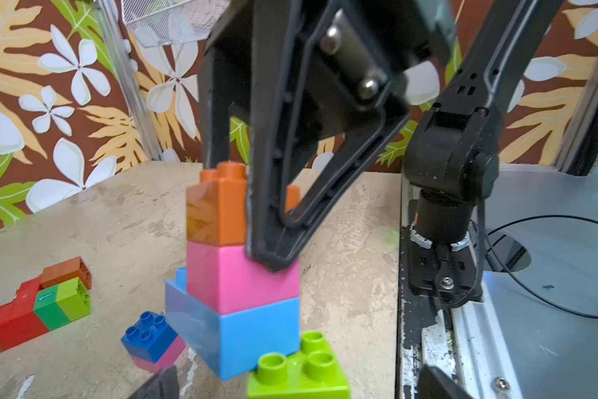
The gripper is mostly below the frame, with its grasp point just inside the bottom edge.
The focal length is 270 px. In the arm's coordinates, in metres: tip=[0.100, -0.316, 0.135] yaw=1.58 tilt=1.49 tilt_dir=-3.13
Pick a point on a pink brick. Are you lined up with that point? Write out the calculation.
Pink brick: pixel (231, 283)
Spot straight below the gripper: (301, 382)
Error right in the image ~ -0.019 m
Error up in the image ~ 0.006 m
Image right, in the arm's axes = (cos(yaw), sin(yaw)) = (cos(1.58), sin(1.58)) = (-0.009, 1.000)
Image up, in the arm's axes = (-sin(yaw), cos(yaw)) = (-1.000, -0.009)
Move = error right * image right + error up * image up = -0.019 * (-0.009, 1.000) + 0.006 * (-1.000, -0.009) = (-0.006, -0.019) m
Target = tip + move = (0.100, -0.316) + (-0.006, -0.019) = (0.094, -0.335) m
Length of the move = sqrt((-0.006)**2 + (-0.019)**2) = 0.01992 m
Lined up (within 0.02 m)? 0.01992 < 0.02, so yes
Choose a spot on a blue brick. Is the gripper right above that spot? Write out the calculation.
Blue brick: pixel (147, 339)
Spot straight below the gripper: (301, 382)
Error right in the image ~ -0.137 m
Error up in the image ~ 0.093 m
Image right, in the arm's axes = (cos(yaw), sin(yaw)) = (cos(1.58), sin(1.58)) = (-0.009, 1.000)
Image up, in the arm's axes = (-sin(yaw), cos(yaw)) = (-1.000, -0.009)
Move = error right * image right + error up * image up = -0.137 * (-0.009, 1.000) + 0.093 * (-1.000, -0.009) = (-0.092, -0.138) m
Target = tip + move = (0.100, -0.316) + (-0.092, -0.138) = (0.008, -0.454) m
Length of the move = sqrt((-0.092)**2 + (-0.138)**2) = 0.166 m
Lined up (within 0.02 m)? 0.166 >= 0.02, so no
